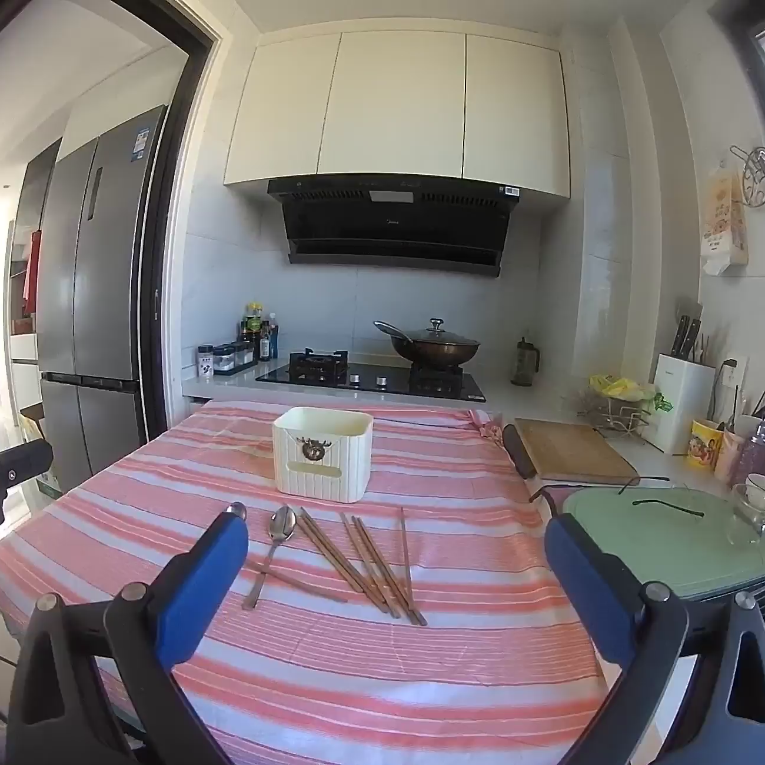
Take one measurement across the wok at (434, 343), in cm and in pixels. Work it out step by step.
True size ≈ 30.1 cm
Endpoints: (392, 345), (478, 342)
Size in the image = √((478 - 392)² + (345 - 342)²) = 86 px
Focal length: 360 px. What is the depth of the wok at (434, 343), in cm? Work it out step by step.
Depth = focal length × true size / size in the image = 360 × 30.1 / 86 = 126.0 cm
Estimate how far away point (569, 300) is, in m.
1.053
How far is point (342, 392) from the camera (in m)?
1.082
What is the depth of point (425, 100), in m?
0.933
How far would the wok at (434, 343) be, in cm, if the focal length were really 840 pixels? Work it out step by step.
Depth = focal length × true size / size in the image = 840 × 30.1 / 86 = 294.0 cm
